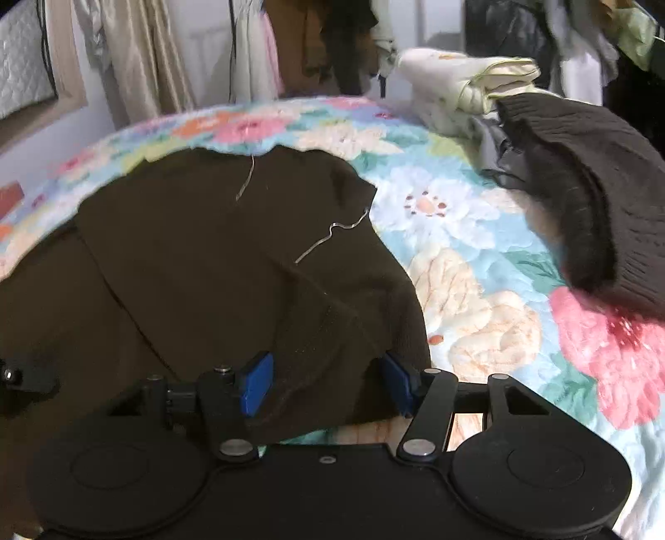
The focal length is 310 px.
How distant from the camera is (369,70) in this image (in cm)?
81.1

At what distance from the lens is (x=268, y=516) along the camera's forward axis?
1.58 inches

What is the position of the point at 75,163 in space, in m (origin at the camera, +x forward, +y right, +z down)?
(0.582, -0.677, -0.345)

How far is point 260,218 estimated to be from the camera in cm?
27.0

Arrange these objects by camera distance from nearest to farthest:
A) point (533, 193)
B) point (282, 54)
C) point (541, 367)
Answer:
1. point (541, 367)
2. point (533, 193)
3. point (282, 54)

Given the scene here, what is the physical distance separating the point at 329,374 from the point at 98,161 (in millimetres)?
738

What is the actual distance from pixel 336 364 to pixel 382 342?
3.2 centimetres

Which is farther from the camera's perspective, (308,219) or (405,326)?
(308,219)

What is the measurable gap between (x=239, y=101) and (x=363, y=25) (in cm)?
49.7

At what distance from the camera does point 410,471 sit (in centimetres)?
5.1

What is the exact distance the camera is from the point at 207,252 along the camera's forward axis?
9.45 inches

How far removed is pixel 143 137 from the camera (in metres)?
0.600

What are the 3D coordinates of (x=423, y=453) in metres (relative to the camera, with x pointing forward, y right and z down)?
(0.054, 0.020, 0.033)

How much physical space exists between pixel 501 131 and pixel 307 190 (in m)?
0.283

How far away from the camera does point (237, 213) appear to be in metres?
0.279

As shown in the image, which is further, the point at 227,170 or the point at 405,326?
the point at 227,170

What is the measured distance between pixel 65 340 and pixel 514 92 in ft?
2.118

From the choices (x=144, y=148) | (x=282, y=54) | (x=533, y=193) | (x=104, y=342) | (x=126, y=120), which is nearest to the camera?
(x=104, y=342)

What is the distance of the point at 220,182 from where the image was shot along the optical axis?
32.6 centimetres

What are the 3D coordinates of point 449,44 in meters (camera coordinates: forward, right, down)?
(0.887, 0.505, -1.004)

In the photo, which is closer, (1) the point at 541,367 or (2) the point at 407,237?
(1) the point at 541,367

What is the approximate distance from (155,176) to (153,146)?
25.6 centimetres

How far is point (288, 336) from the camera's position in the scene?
0.164 meters
